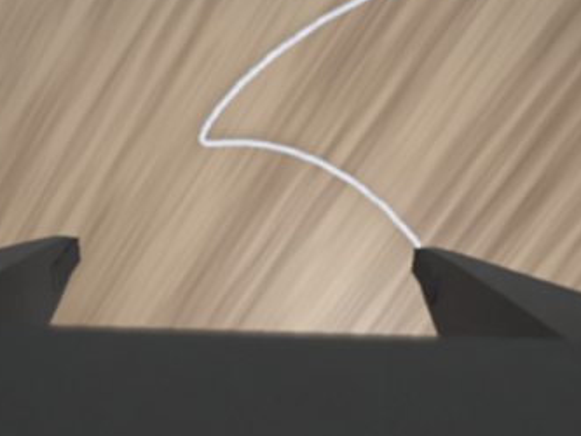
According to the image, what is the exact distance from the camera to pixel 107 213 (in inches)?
9.23

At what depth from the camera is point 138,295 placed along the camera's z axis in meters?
0.248

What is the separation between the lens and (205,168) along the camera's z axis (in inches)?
9.15

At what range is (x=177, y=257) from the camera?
0.799ft

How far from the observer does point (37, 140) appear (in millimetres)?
222

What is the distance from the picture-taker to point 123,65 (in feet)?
0.708

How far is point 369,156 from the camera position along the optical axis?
23.7 cm
